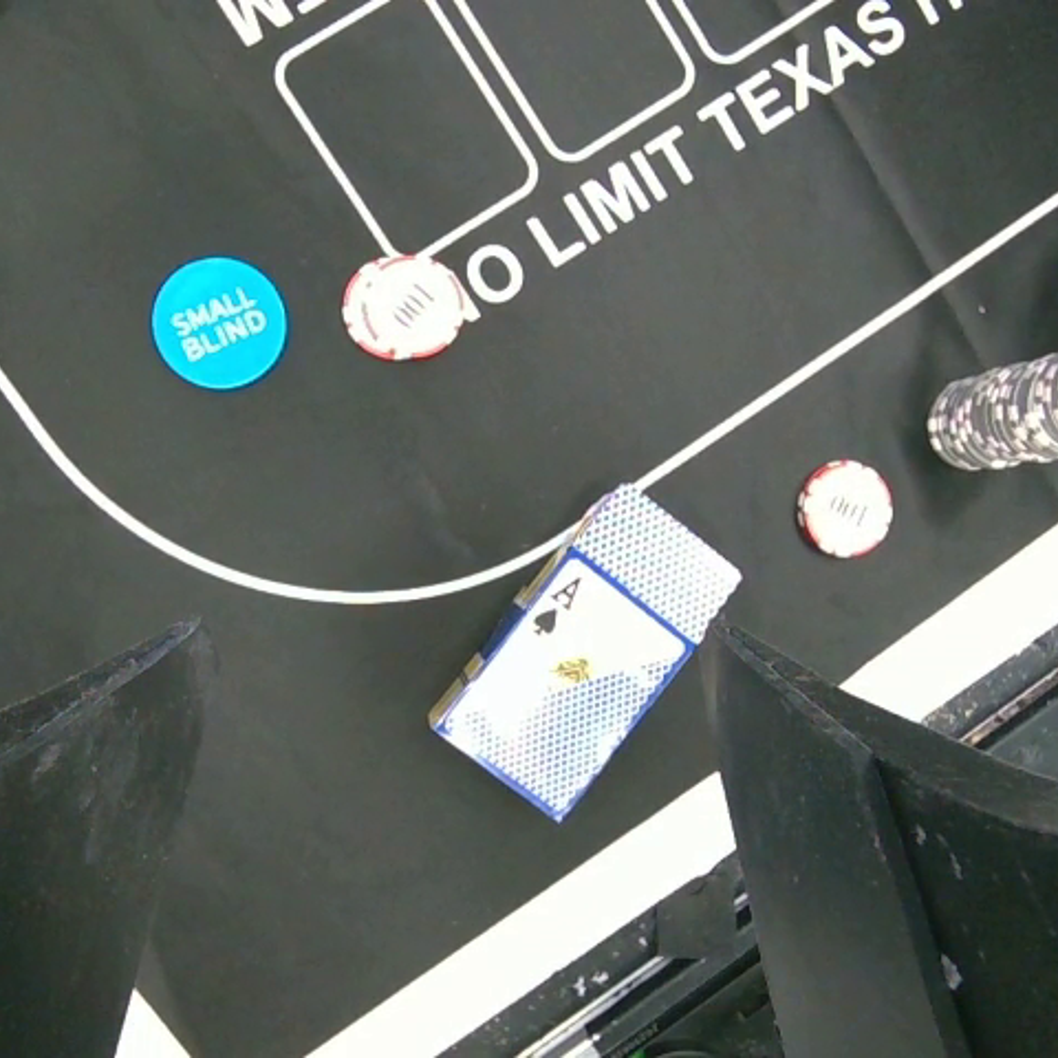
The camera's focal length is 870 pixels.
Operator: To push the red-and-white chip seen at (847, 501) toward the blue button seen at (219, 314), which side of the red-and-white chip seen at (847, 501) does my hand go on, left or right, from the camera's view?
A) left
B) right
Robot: B
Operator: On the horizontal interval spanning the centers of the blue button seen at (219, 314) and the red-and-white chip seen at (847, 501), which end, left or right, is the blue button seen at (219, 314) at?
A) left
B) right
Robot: A
